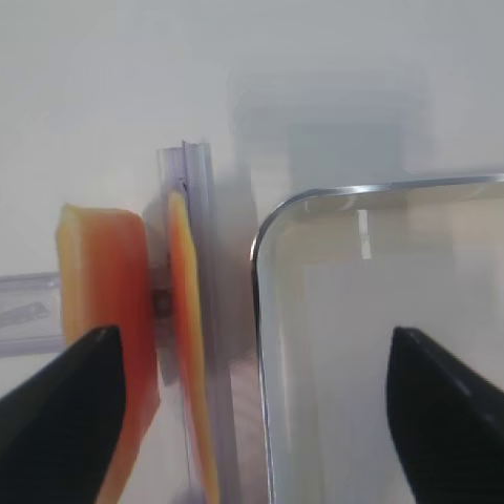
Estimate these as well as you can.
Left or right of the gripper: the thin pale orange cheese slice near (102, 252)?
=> left
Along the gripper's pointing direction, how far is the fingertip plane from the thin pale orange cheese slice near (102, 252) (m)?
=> about 0.03 m
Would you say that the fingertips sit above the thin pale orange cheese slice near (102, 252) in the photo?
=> no
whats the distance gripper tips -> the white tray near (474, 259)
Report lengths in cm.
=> about 14 cm
